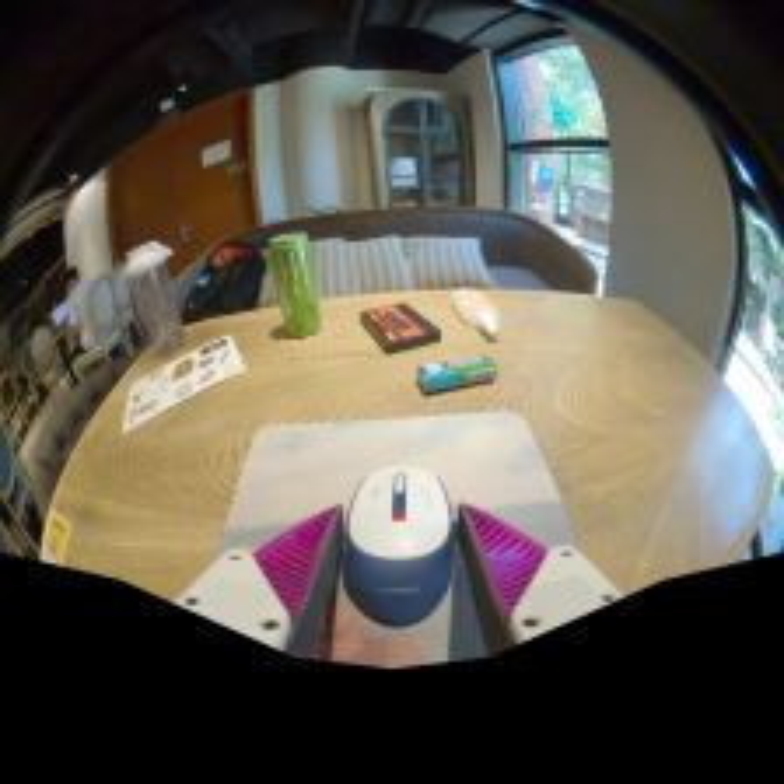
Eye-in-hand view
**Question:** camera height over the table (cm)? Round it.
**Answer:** 20 cm

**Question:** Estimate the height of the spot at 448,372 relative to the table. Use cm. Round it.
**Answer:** 2 cm

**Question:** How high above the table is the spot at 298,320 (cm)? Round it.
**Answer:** 3 cm

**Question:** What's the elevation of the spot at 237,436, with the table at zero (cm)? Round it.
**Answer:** 0 cm

